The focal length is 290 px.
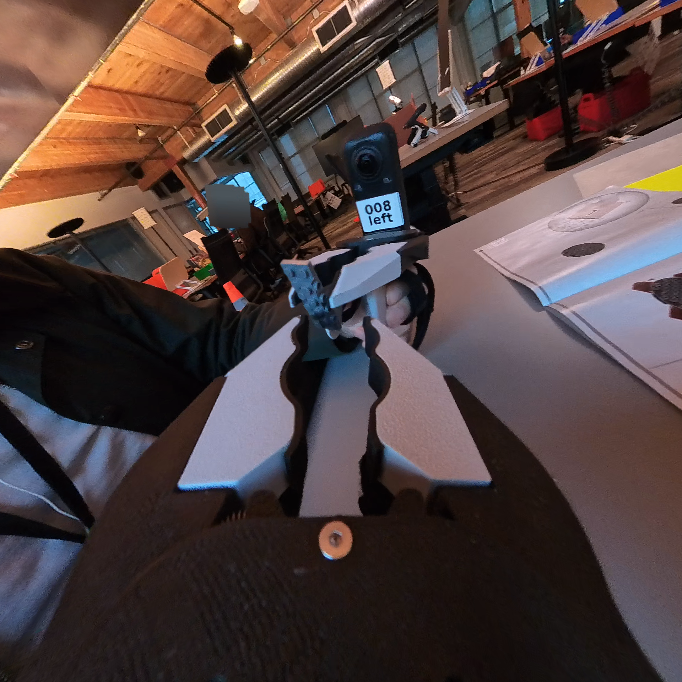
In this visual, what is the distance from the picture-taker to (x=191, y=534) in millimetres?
55

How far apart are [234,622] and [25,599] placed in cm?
33.3

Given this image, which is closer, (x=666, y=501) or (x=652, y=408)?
(x=666, y=501)

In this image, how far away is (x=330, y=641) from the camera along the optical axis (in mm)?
40

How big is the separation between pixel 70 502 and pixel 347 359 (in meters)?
0.293

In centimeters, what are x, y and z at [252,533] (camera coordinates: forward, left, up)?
(5.1, 1.6, -3.4)

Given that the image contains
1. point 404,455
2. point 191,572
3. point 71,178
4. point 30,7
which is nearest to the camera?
point 191,572

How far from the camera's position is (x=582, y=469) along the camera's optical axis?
154 mm

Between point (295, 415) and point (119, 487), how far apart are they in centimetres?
4.1

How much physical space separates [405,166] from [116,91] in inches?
207.71

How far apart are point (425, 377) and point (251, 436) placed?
0.056 meters

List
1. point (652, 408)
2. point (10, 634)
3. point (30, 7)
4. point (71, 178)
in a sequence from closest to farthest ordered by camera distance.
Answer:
point (652, 408), point (10, 634), point (30, 7), point (71, 178)

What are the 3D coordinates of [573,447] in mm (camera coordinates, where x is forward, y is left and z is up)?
(164, -133, -61)

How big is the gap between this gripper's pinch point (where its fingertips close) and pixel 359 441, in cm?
13.6

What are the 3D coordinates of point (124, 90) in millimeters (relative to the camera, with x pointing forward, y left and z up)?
(4196, 3180, 3670)

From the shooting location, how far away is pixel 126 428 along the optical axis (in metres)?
0.315

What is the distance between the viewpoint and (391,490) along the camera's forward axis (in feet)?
0.250

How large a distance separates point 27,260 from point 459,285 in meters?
0.502

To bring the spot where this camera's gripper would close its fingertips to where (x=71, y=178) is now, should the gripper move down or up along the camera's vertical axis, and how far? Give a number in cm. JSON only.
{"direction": "up", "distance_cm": 271.2}

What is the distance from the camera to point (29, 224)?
13.980 feet

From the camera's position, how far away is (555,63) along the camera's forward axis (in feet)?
7.097

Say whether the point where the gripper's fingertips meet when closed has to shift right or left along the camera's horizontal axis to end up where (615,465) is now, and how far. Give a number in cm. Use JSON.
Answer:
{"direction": "right", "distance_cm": 14.4}

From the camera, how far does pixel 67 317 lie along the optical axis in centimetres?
31.4

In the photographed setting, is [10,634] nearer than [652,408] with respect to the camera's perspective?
No

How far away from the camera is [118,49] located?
344.8 centimetres

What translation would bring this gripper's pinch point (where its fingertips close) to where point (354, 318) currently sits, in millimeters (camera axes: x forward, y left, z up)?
(106, -14, 8)

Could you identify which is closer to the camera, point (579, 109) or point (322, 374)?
point (322, 374)
